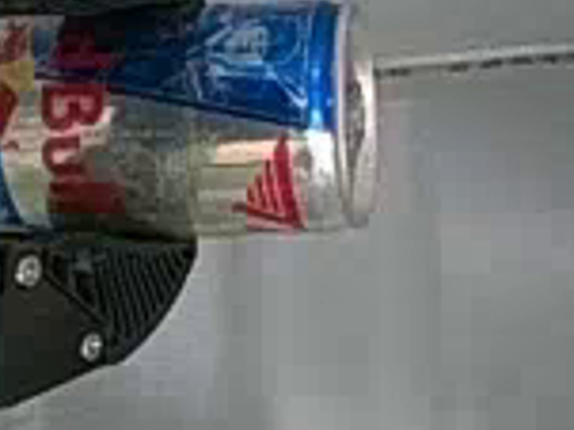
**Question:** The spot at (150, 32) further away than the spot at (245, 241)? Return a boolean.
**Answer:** false

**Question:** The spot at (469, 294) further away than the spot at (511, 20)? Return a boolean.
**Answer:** true

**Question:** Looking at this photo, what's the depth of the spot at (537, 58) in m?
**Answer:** 0.368

